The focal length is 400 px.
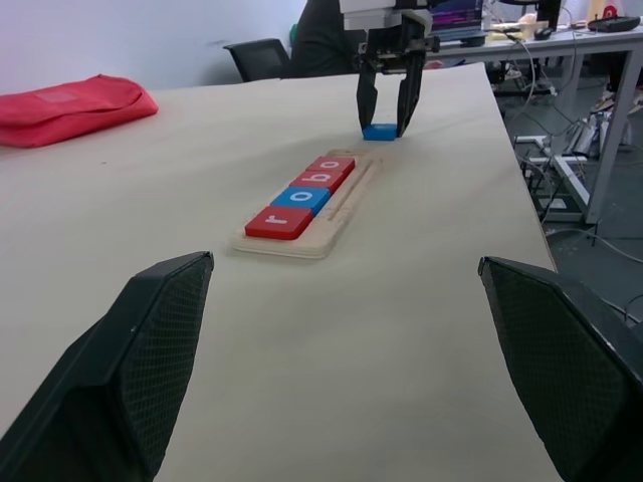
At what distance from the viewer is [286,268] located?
203mm

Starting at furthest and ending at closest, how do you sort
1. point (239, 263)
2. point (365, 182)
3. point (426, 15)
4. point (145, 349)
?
1. point (426, 15)
2. point (365, 182)
3. point (239, 263)
4. point (145, 349)

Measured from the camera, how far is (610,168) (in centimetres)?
138.4

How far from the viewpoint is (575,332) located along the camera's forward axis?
0.213 ft

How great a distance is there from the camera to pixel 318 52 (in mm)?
1007

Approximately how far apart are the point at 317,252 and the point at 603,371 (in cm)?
15.4

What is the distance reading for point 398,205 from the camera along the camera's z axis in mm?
254

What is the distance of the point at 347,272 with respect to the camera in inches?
7.69

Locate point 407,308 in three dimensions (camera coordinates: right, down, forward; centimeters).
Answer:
(3.6, 2.7, 16.4)

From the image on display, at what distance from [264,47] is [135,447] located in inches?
50.80

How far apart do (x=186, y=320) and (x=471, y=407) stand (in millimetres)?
85

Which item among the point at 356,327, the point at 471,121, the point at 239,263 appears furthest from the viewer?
the point at 471,121

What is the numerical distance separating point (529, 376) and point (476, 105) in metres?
0.432

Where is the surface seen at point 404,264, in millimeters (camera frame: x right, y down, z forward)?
(41, 10, 196)

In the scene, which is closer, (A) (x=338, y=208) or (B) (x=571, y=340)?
(B) (x=571, y=340)

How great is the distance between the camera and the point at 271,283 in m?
0.194

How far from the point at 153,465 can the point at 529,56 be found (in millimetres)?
1470

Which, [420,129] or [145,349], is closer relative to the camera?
[145,349]

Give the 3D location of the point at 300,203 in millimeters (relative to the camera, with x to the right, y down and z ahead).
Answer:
(-12, -25, 243)

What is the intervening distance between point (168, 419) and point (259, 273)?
0.131 meters

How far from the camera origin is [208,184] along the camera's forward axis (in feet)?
1.056

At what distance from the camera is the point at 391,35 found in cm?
33.2

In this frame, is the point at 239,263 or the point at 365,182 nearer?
the point at 239,263
